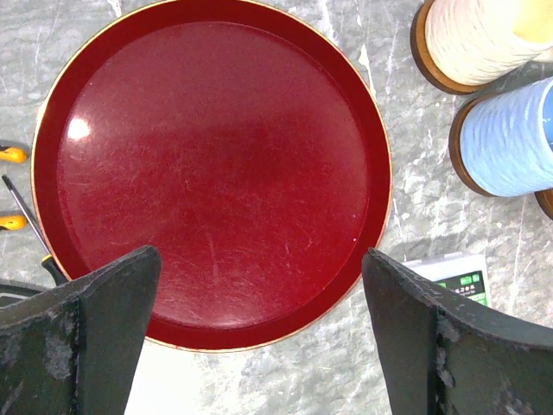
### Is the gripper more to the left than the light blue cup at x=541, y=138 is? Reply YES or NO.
YES

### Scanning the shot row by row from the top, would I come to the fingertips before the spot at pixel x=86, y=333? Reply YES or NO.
YES

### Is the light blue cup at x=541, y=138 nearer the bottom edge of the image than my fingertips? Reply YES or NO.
NO

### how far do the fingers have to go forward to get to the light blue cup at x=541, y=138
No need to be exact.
about 15 centimeters

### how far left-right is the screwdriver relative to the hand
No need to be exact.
17 centimeters to the left

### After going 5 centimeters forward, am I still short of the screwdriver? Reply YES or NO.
YES

